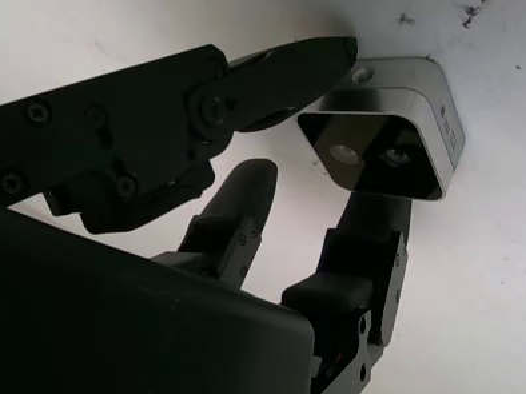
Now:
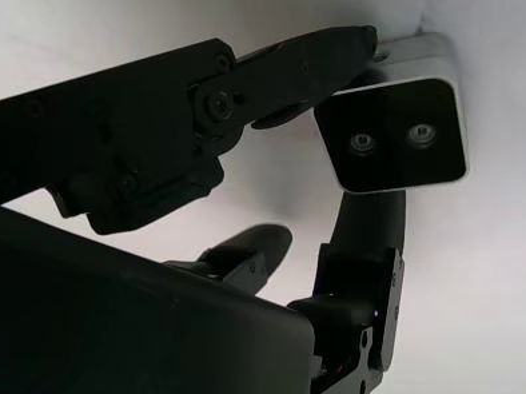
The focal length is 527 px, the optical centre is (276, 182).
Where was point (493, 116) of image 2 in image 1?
[466, 154]
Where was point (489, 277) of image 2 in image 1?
[421, 265]
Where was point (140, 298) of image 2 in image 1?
on the gripper
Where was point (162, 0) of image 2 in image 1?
out of view
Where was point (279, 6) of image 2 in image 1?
out of view
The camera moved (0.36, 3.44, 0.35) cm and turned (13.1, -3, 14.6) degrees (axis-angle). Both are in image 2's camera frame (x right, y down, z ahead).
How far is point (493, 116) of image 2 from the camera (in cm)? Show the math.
Match in image 1: (466, 154)
Lens distortion: small
Corrected for the turn = (466, 154) rotated by (-13.1, 3, -14.6) degrees = (500, 223)
Disparity in y = 223 - 116 = 107 px
Pixels from centre = 223 - 182 = 41 px
Depth = (focal length * move down - pixels from centre * move ahead) / disparity = (527 * 3.44 - 41 * 0.35) / 107 = (1812.88 - 14.35) / 107 = 1798.53 / 107 = 16.8 cm
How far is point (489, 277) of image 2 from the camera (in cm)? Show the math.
Match in image 1: (421, 265)
Lens distortion: small
Corrected for the turn = (421, 265) rotated by (-13.1, 3, -14.6) degrees = (494, 349)
Disparity in y = 349 - 277 = 72 px
Pixels from centre = 349 - 182 = 167 px
Depth = (focal length * move down - pixels from centre * move ahead) / disparity = (527 * 3.44 - 167 * 0.35) / 72 = (1812.88 - 58.45) / 72 = 1754.43 / 72 = 24.4 cm
